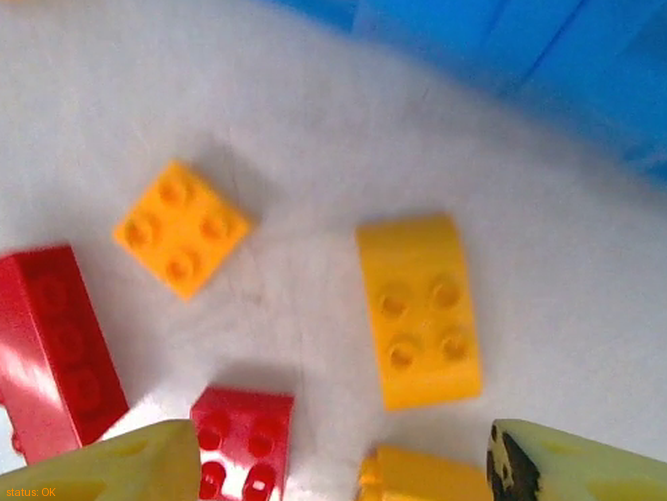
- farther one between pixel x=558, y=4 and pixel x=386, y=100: pixel x=386, y=100
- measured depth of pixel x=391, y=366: 16.1 cm
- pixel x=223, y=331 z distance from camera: 18.4 cm
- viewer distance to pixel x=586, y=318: 18.0 cm
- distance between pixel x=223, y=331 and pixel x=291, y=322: 2.4 cm
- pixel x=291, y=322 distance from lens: 18.3 cm
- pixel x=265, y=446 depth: 16.7 cm
